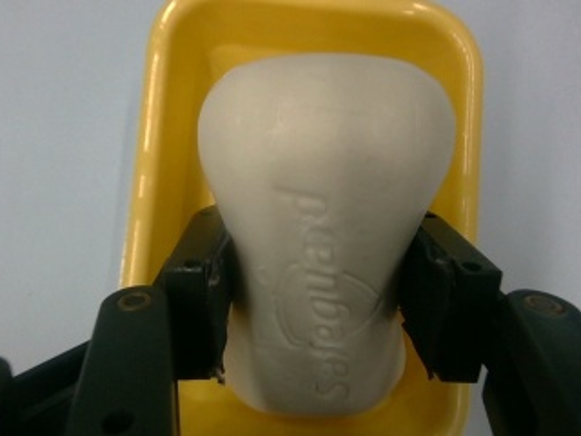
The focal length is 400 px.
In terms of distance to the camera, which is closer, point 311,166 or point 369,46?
point 311,166

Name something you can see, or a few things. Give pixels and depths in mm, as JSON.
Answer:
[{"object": "yellow soap dish", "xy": [162, 137], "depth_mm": 104}]

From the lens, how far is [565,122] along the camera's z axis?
15.1 centimetres

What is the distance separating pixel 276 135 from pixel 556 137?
13.7 cm

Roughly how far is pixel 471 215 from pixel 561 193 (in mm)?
68

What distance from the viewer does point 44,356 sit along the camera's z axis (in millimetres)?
127

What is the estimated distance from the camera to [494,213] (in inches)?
5.74

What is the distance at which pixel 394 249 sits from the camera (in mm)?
72

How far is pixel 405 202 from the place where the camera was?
67 mm

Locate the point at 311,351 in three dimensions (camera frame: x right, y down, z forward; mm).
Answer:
(4, 25, 74)

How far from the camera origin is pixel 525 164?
0.148 m

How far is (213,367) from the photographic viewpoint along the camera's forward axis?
71mm

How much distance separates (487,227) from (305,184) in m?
0.108

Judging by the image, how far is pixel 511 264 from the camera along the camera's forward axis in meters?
0.145

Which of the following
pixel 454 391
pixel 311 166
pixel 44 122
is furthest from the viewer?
pixel 44 122

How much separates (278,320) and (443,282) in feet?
0.097

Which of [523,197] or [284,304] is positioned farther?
[523,197]

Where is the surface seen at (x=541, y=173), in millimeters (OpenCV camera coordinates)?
(93, -16, 149)
